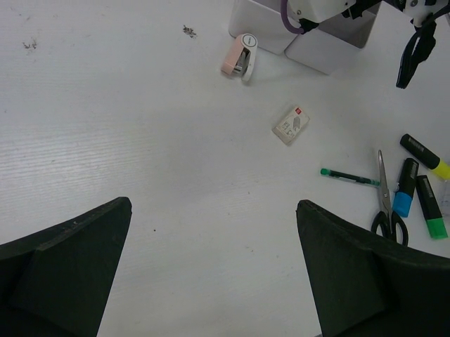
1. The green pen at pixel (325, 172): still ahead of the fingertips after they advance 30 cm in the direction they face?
no
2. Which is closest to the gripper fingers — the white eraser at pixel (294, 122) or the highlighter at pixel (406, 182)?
the white eraser
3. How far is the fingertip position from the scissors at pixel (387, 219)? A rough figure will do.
37 cm
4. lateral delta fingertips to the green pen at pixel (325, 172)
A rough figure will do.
right: 15 cm
